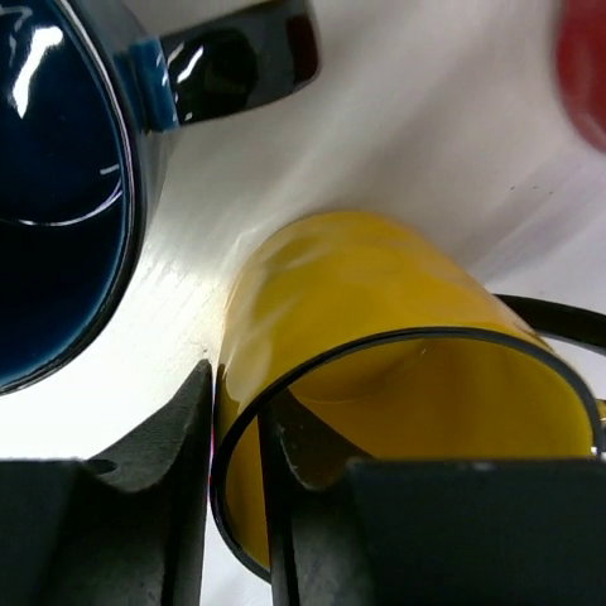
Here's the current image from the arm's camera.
**Question:** How far away from the fingertips is the yellow mug at (350, 316)? Measure in cm. Answer in a sentence.
**Answer:** I'd put it at 5.7 centimeters.

**Question:** How far away from the fingertips is the blue mug at (8, 125)? Measure in cm. Answer in a sentence.
**Answer:** I'd put it at 10.2 centimeters.

